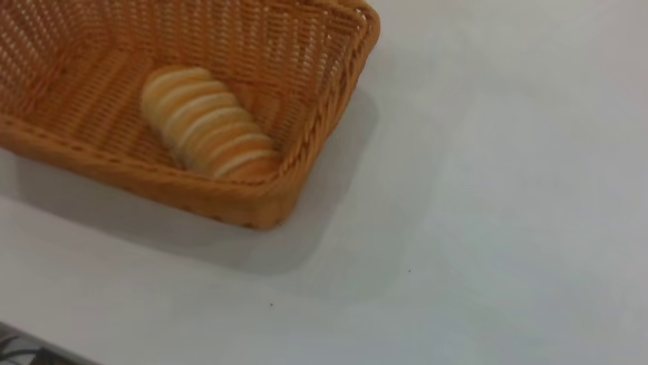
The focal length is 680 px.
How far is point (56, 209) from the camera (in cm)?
51.1
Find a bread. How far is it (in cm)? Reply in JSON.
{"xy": [194, 112], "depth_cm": 49.2}
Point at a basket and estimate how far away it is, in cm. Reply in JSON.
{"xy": [78, 58], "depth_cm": 58.1}
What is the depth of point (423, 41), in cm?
61.8
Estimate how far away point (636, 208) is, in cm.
52.9
